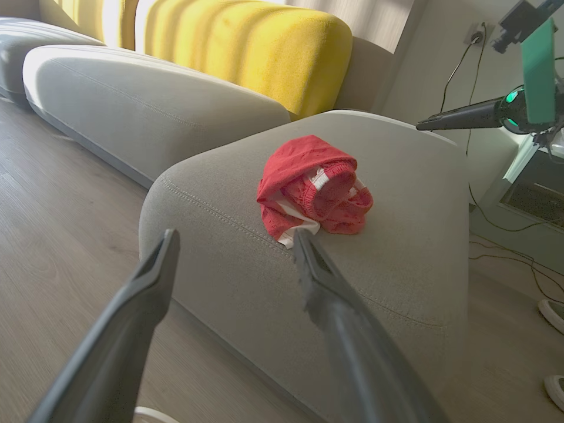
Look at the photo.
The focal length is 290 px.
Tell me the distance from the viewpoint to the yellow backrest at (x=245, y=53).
1.165 meters

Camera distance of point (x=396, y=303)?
0.380 meters

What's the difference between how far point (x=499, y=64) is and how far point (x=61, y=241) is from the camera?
0.462 meters

